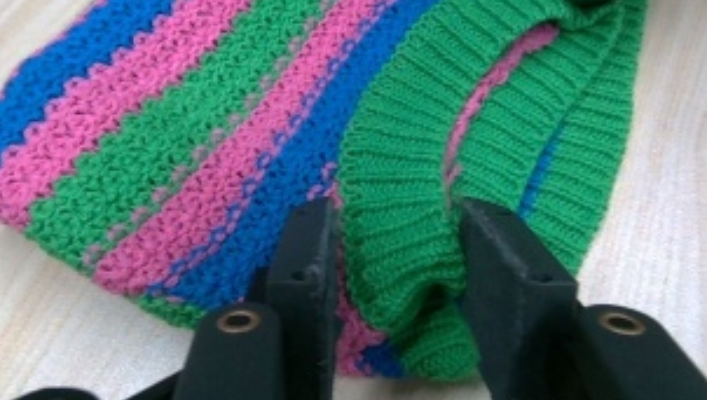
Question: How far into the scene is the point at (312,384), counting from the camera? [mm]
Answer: 72

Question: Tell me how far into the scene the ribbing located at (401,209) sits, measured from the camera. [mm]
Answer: 98

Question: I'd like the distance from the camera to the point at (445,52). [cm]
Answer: 11.7

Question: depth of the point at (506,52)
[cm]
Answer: 12.4

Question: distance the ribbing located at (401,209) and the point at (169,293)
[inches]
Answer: 1.8

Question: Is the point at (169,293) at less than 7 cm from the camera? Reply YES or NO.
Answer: NO

